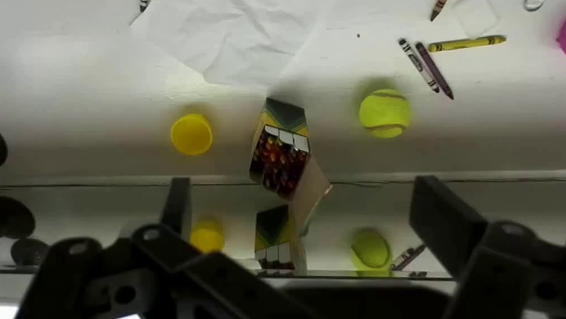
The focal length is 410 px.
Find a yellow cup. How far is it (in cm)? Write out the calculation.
Location: (191, 134)
Edges: (170, 134), (212, 134)
Span in the image = 212 − 170 = 42 px
Real span ≈ 6.1 cm
Distance from the camera = focal length × real span / span in the image = 410 × 6.1 / 42 = 59.5 cm
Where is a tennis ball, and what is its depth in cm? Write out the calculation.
Location: (385, 113)
Edges: (384, 89), (384, 138)
Span in the image = 138 − 89 = 49 px
Real span ≈ 6.2 cm
Distance from the camera = focal length × real span / span in the image = 410 × 6.2 / 49 = 51.9 cm
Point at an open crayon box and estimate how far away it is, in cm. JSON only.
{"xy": [282, 153], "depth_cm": 49.7}
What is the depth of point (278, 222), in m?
0.62
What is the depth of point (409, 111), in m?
0.52
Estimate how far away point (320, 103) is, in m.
0.58
